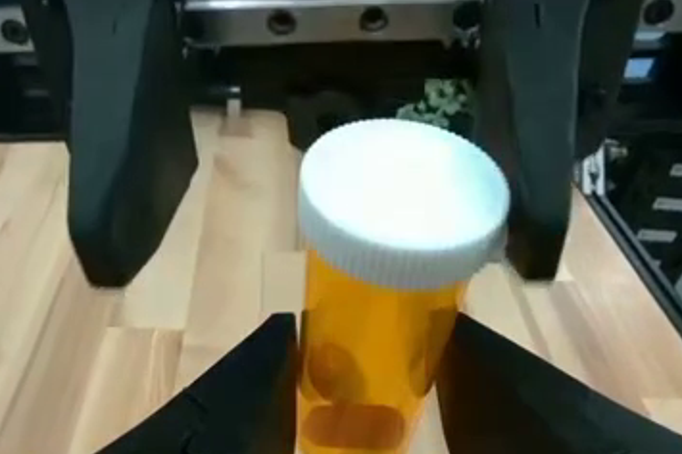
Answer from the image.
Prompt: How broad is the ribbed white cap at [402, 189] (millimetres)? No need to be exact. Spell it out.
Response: Twenty-five millimetres.

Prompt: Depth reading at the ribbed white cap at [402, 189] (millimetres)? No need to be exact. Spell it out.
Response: Seventy-seven millimetres.

